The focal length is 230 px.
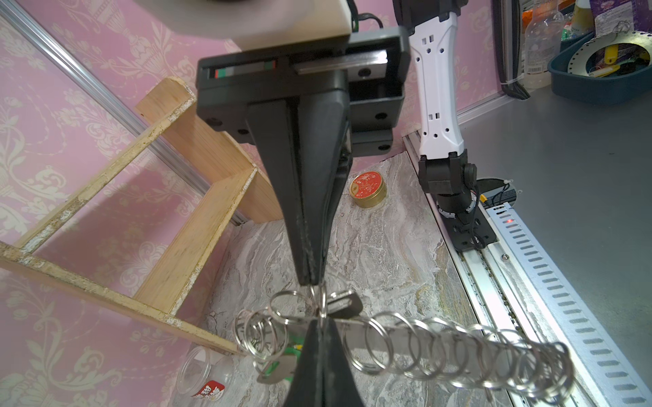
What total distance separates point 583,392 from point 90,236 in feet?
3.04

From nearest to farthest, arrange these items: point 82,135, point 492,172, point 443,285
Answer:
point 443,285 < point 492,172 < point 82,135

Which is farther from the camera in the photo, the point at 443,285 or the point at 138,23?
the point at 138,23

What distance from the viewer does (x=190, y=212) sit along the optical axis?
82.0 cm

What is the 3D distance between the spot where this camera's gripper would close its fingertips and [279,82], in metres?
0.10

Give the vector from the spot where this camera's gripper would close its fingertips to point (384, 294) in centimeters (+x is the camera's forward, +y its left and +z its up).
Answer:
(36.2, -12.4, -12.6)

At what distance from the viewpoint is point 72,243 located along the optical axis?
0.52 meters

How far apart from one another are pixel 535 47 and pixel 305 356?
78.6cm

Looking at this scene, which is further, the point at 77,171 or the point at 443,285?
the point at 77,171

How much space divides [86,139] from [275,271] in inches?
23.77

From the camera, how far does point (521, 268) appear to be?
36.9 centimetres

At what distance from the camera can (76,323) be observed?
0.49 m

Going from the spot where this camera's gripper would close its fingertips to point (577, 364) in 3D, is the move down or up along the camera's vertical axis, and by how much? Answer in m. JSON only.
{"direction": "down", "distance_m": 0.139}

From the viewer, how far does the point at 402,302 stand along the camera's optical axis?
430mm

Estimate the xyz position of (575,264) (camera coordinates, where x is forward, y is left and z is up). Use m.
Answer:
(0.338, -0.374, -0.090)

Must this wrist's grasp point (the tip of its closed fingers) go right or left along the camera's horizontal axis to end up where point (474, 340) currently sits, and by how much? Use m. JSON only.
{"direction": "right", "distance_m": 0.066}

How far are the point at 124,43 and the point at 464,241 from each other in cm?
92.4

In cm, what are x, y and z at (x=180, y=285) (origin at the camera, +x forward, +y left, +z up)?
(45.1, 28.1, -15.9)

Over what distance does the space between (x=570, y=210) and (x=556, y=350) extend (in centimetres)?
42.7

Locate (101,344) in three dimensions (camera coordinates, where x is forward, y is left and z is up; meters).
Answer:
(0.510, 0.497, -0.303)

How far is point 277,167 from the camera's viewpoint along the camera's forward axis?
0.10m

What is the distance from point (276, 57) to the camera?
103 millimetres

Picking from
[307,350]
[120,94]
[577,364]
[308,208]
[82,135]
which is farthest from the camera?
[120,94]

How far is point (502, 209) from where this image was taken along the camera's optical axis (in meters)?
0.44

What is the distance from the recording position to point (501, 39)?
0.55 m

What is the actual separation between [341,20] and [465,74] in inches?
27.13

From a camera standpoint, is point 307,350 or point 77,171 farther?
point 77,171
